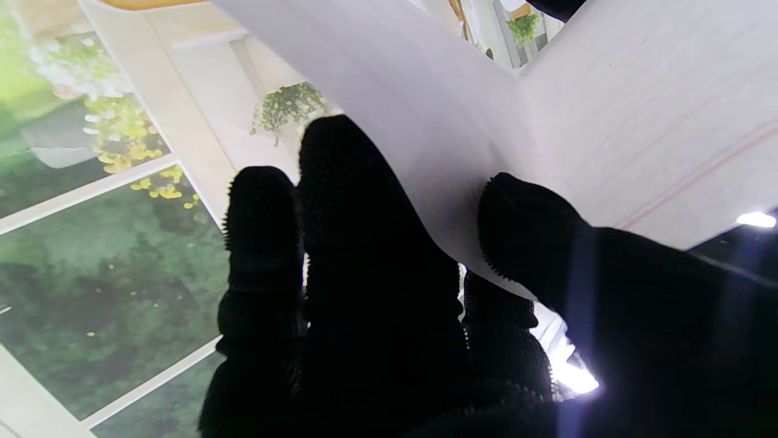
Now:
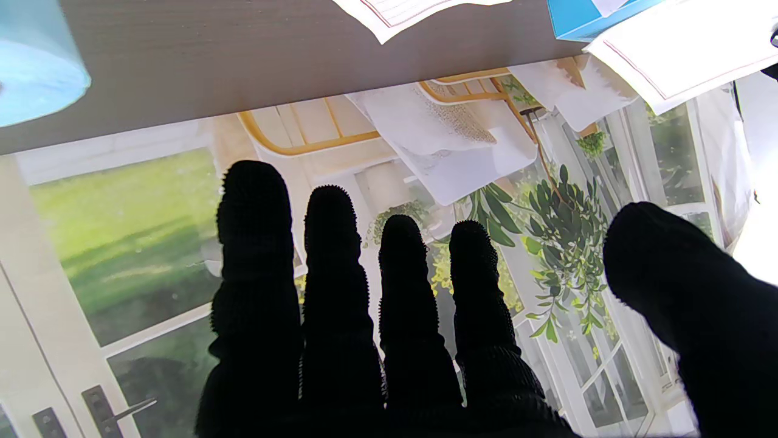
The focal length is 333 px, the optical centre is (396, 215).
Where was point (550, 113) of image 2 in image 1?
out of view
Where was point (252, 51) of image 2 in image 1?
out of view
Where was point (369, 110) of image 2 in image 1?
out of view
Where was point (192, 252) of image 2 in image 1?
[12, 137]
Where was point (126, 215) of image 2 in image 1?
out of view
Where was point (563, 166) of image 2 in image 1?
[489, 51]
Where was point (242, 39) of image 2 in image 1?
out of view
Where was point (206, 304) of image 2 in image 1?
[48, 201]
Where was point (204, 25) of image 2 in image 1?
out of view
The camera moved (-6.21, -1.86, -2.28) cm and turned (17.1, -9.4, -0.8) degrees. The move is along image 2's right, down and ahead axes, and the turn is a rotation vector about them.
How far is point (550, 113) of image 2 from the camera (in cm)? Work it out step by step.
Same point in image 1: out of view, so can't triangulate
Depth by eye ≈ 78.7 cm
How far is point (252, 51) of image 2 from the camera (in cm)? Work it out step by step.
Same point in image 1: out of view, so can't triangulate
Depth by eye ≈ 27.3 cm
